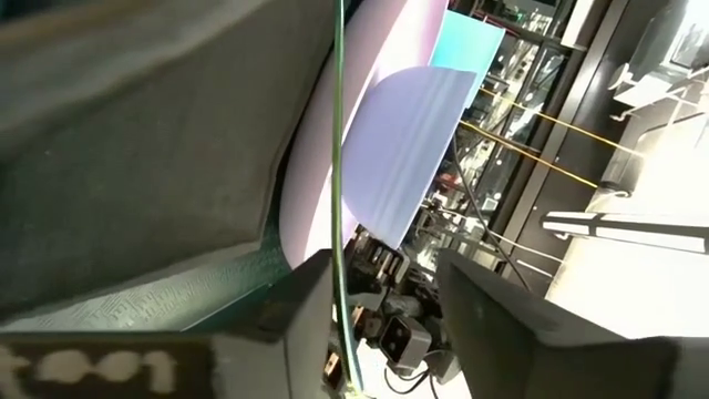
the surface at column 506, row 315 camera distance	7 cm
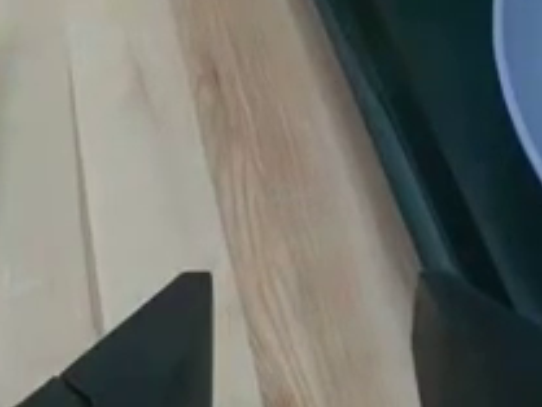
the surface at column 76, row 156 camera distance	30 cm
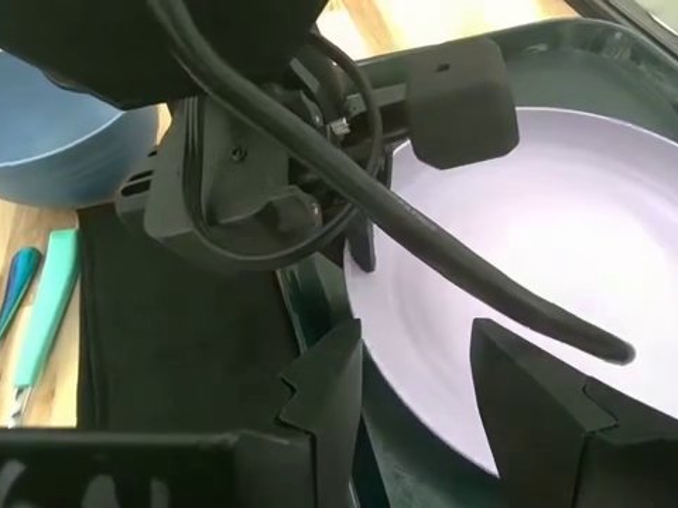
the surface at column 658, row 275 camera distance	27 cm
